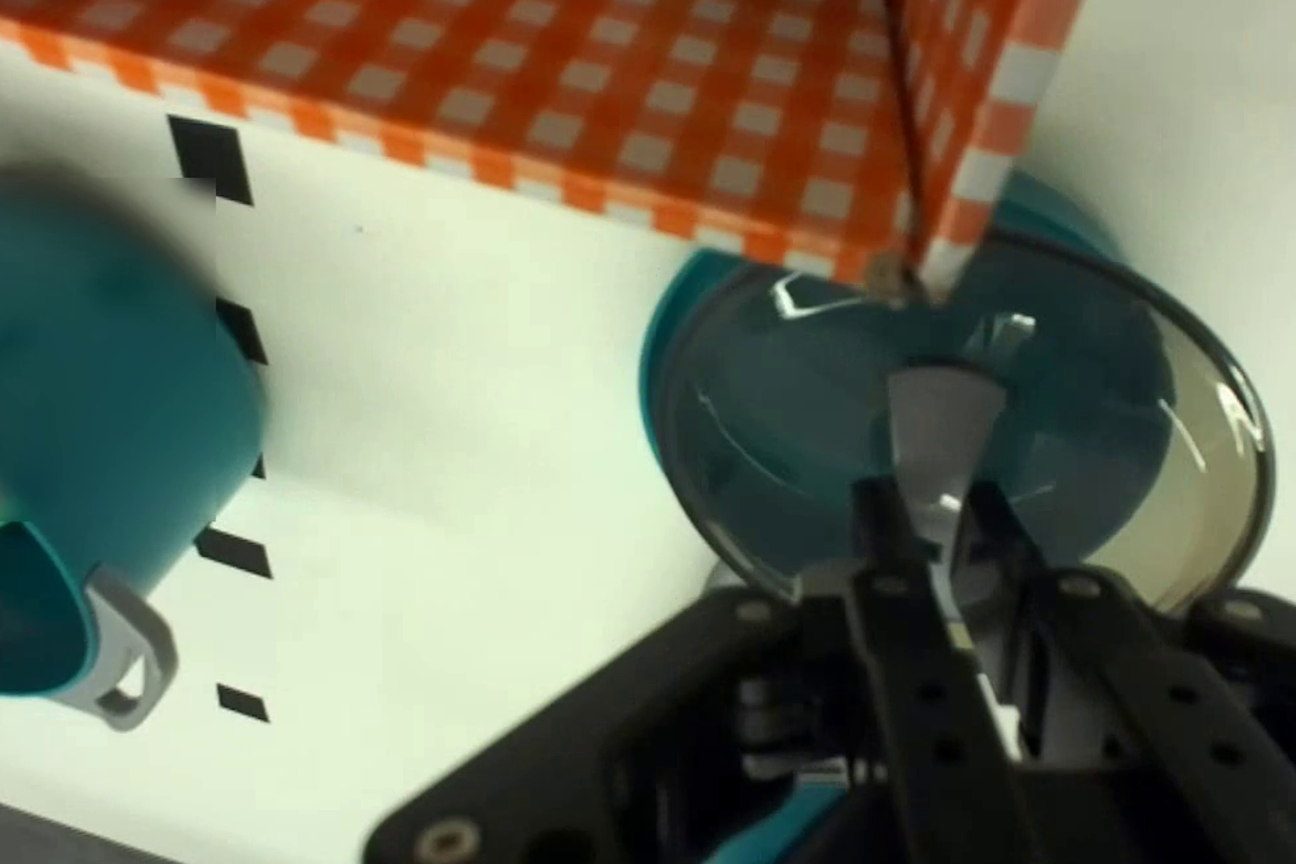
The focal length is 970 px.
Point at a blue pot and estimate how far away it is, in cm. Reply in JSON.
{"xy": [75, 376], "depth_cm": 22.2}
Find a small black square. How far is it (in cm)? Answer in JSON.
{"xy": [204, 141], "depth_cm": 23.6}
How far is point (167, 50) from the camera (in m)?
0.11
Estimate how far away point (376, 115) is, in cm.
11.4
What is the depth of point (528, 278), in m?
0.24
